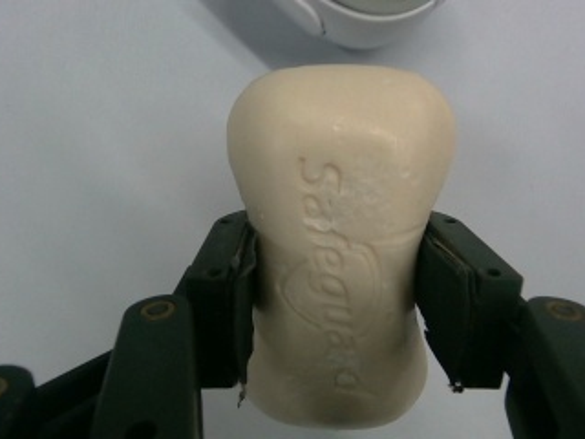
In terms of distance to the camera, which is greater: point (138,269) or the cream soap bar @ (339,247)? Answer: Point (138,269)
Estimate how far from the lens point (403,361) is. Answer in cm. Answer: 8.8 cm
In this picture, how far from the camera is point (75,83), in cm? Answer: 19.9 cm
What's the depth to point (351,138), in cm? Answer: 7.1 cm
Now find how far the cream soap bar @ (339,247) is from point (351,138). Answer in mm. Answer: 21 mm
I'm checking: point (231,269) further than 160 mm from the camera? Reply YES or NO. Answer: NO
